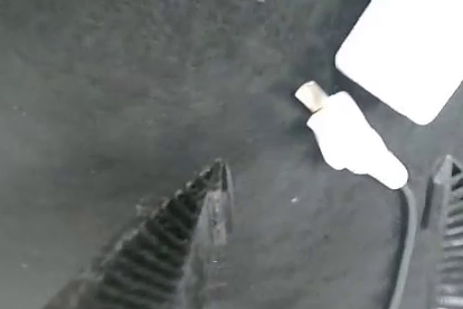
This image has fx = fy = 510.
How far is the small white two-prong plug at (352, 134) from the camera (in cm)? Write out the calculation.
True span ≈ 1.8 cm
Edge pixels: (324, 157), (368, 123)
Apparent span = √((368 - 324)² + (157 - 123)²) = 56 px
Distance = focal length · true span / apparent span = 510 · 1.8 / 56 = 16.4 cm
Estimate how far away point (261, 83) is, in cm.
15.2
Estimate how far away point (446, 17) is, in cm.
13.8
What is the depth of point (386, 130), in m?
0.175
